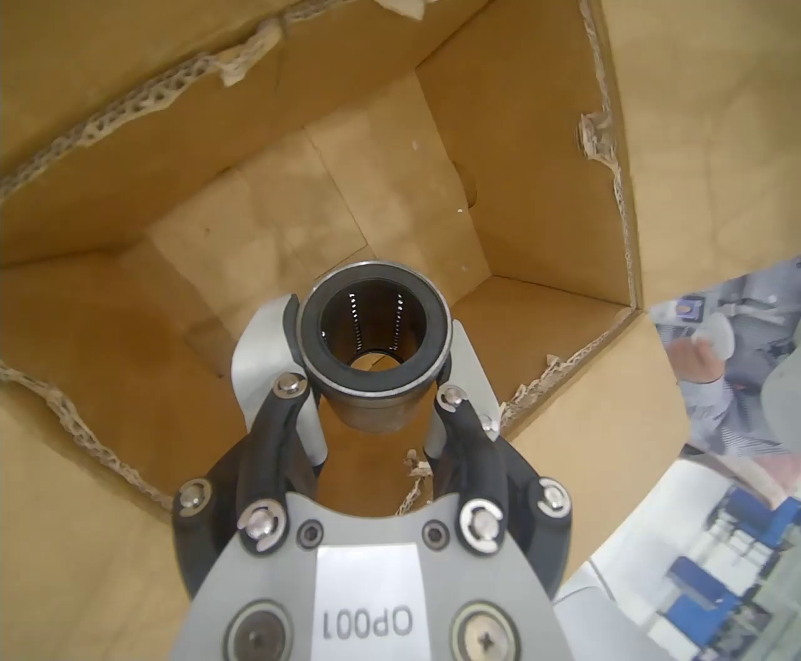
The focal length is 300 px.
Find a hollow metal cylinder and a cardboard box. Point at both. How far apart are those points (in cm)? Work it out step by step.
Hollow metal cylinder: pixel (365, 308), depth ~ 12.2 cm
Cardboard box: pixel (463, 145), depth ~ 26.1 cm
Offset across the image ~ 17.3 cm
Depth offset = 26.1 - 12.2 = 13.9 cm
Straight-line distance = sqrt(offset across the image**2 + depth offset**2) = sqrt(17.3**2 + 13.9**2) = 22.2 cm
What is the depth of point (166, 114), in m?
0.098
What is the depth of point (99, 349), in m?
0.142
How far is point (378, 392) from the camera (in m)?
0.090
